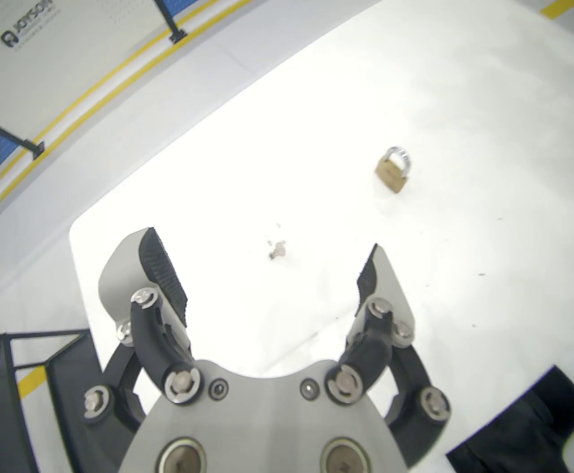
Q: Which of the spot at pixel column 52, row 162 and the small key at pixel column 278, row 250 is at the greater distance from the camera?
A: The spot at pixel column 52, row 162
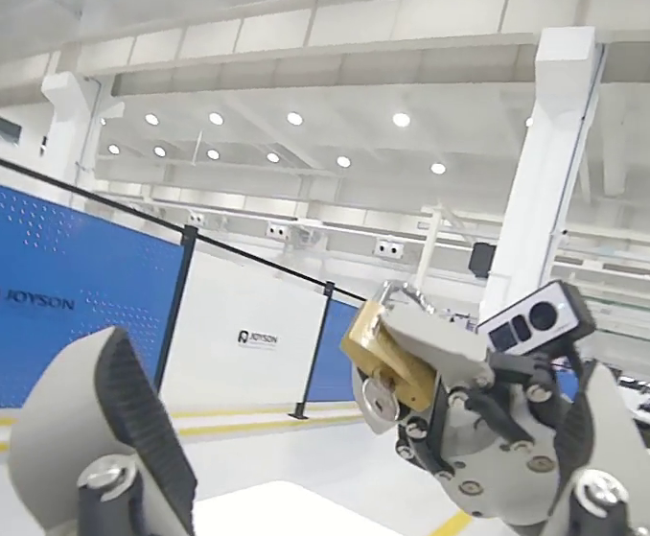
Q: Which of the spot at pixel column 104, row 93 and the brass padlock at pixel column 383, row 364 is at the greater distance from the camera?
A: The spot at pixel column 104, row 93
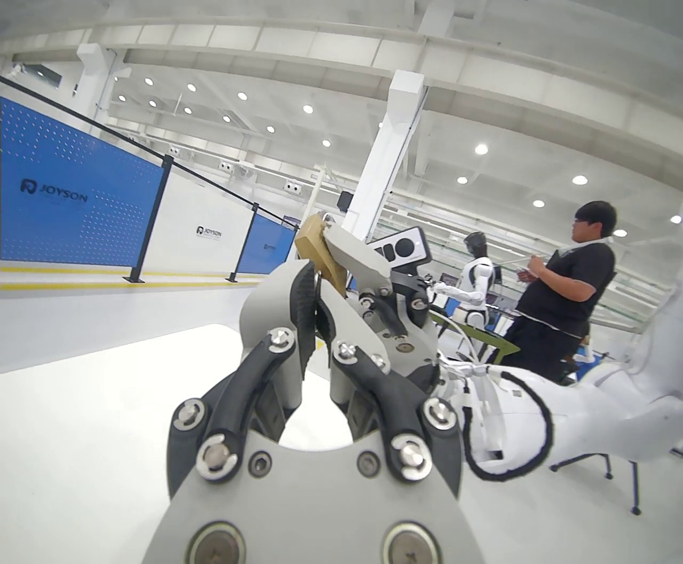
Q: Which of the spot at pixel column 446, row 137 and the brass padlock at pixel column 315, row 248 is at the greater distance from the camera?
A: The spot at pixel column 446, row 137
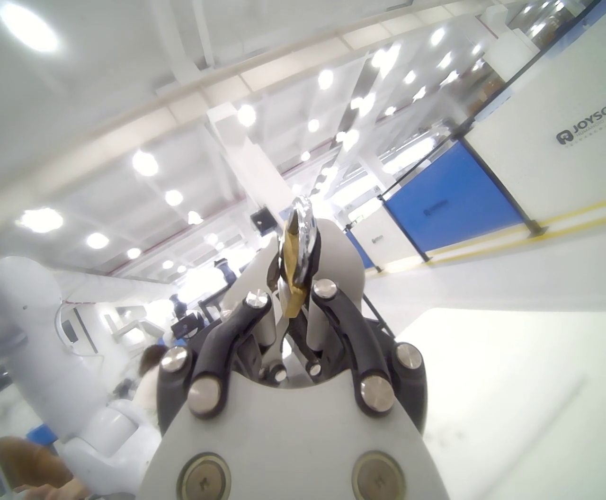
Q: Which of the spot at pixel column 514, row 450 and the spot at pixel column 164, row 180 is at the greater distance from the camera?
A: The spot at pixel column 164, row 180
